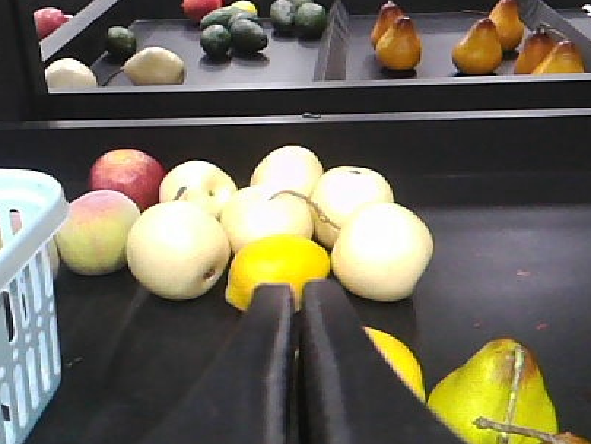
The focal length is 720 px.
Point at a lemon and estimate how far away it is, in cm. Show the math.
Pixel: (289, 259)
Edge pixels: (230, 272), (329, 269)
Apparent size = sqrt((329 - 230)^2 + (272 - 269)^2) = 99 px
Real size ≈ 8.2 cm
Depth = focal length * real size / apparent size = 720 * 8.2 / 99 = 59.6 cm
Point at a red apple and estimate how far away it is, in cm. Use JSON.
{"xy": [130, 171], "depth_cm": 72.7}
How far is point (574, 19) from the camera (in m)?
1.472
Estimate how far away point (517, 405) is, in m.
0.403
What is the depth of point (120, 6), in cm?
147.6
